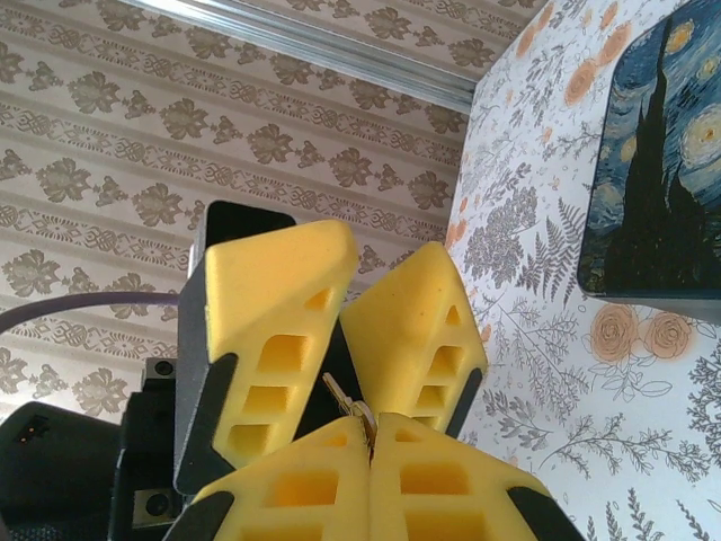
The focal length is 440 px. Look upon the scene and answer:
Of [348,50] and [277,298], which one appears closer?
[277,298]

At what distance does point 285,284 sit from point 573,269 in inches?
11.86

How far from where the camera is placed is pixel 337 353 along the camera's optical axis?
159mm

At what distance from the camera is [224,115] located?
697mm

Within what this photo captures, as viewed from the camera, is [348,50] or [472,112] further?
[348,50]

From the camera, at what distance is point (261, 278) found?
0.10m

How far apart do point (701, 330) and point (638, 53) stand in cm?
14.2

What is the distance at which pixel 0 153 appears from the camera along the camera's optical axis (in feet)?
2.06

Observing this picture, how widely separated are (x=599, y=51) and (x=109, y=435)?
44.8 centimetres

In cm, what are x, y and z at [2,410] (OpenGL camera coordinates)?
(-49.8, -19.4, -60.0)

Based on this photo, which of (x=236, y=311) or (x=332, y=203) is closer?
(x=236, y=311)

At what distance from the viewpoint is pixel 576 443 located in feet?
0.94

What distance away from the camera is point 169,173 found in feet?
2.21

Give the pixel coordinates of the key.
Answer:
[348,402]

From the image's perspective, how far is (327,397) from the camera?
15.7 cm

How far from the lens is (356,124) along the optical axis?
0.74 m

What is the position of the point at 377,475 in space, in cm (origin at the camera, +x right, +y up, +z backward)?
(0.2, -3.1, -6.7)
